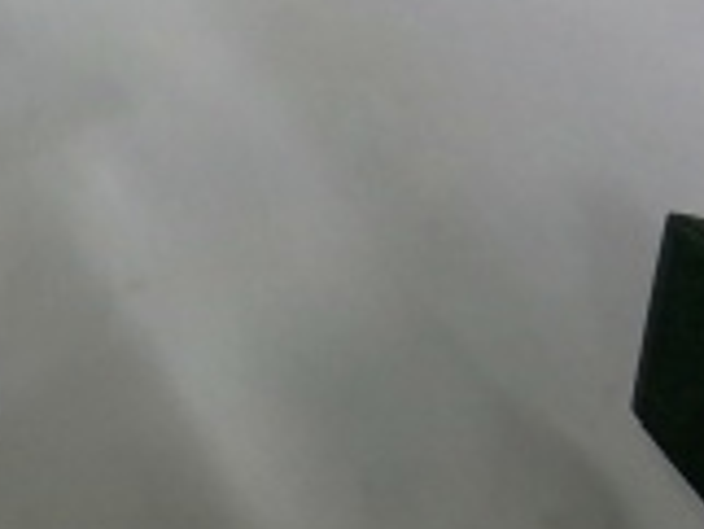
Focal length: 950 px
Query: Estimate the distance between the camera and the spot at pixel [89, 212]. Use centimetres. Digits only.
Result: 13.7
Query: Is the distance from the camera to the spot at pixel [19, 247] smaller than the distance from the camera to the spot at pixel [526, 2]? (yes/no)
Result: yes
Query: If you stretched a string from the spot at pixel [526, 2] straight to the spot at pixel [19, 247], how long would it be? Use centimetres. Digits only.
Result: 8.9
Query: Is the separation between the spot at pixel [531, 360] and the camera under 32 centimeters? (yes/no)
Result: yes
